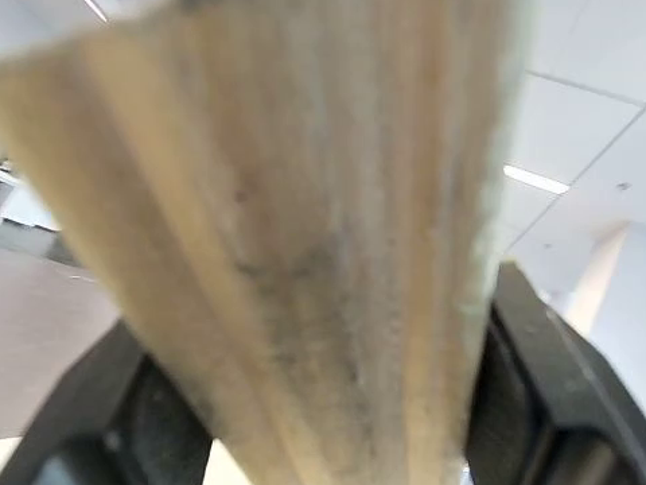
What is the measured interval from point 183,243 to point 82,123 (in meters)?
0.017

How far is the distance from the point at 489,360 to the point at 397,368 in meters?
0.014

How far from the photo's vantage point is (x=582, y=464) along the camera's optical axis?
5.2cm

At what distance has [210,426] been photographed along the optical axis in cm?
6.7

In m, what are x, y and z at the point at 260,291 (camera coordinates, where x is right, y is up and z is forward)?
(-0.008, -0.006, 0.053)

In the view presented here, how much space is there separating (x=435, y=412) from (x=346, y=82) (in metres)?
0.051

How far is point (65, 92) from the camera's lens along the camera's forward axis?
0.039 metres

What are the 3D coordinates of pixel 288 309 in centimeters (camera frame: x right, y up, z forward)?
(-0.5, -0.9, 5.4)

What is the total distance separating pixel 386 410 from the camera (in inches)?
2.49

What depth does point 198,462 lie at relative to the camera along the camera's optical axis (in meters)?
0.069

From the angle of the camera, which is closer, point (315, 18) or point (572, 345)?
point (315, 18)

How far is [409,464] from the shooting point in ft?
0.233

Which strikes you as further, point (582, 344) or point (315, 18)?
point (582, 344)

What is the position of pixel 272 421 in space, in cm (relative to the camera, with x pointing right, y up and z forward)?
(-0.8, -2.8, 6.4)

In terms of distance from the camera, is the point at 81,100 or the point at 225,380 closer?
the point at 81,100

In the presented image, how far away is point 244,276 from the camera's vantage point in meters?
0.052

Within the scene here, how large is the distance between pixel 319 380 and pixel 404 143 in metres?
0.036

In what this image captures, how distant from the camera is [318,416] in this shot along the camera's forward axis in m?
0.063

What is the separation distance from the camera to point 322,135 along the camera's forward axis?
1.70 inches

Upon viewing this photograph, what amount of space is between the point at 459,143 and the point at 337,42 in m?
0.017

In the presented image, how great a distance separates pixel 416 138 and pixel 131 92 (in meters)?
0.030
